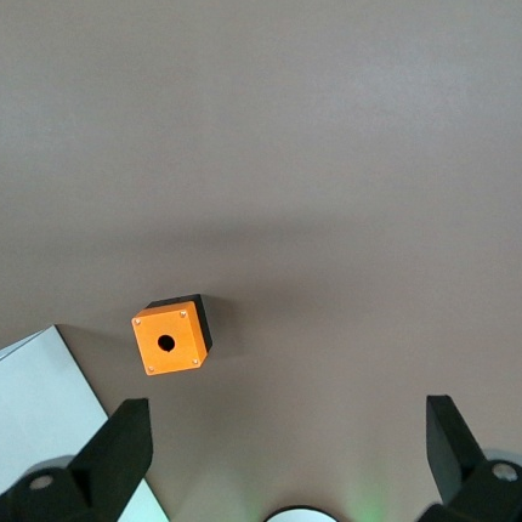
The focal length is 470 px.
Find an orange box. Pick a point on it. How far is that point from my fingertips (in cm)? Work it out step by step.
Where the fingertips would meet: at (288, 403), depth ~ 16.4 cm
Orange box: at (169, 328), depth ~ 58.3 cm
Ahead = object depth - fingertip depth = 58.3 - 16.4 = 41.9 cm
Right of the fingertips ~ -17.6 cm
Down from the fingertips ~ 5.9 cm
Distance = sqrt(ahead**2 + right**2 + down**2) = sqrt(41.9**2 + (-17.6)**2 + 5.9**2) = 45.8 cm
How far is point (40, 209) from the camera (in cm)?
61.9
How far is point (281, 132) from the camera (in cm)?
59.1
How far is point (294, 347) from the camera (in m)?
0.647
